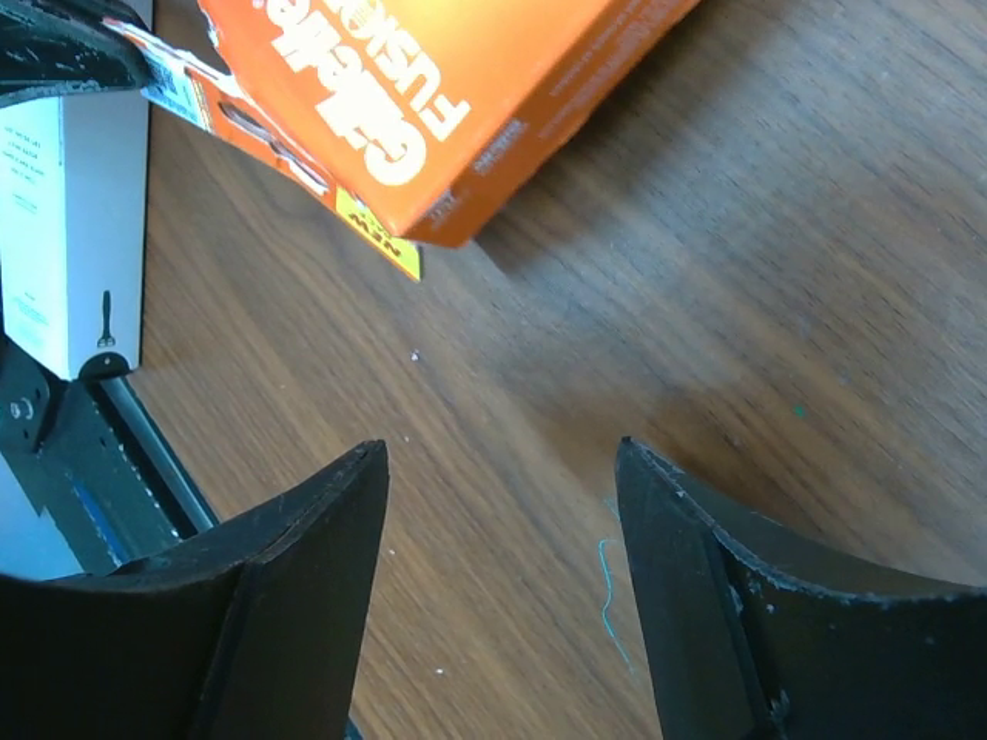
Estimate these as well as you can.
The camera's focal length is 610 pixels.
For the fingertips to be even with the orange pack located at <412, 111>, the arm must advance 4 centimeters.
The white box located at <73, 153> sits 22 centimeters from the gripper's fingertips.
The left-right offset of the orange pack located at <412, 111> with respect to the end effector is 2 centimeters to the left.
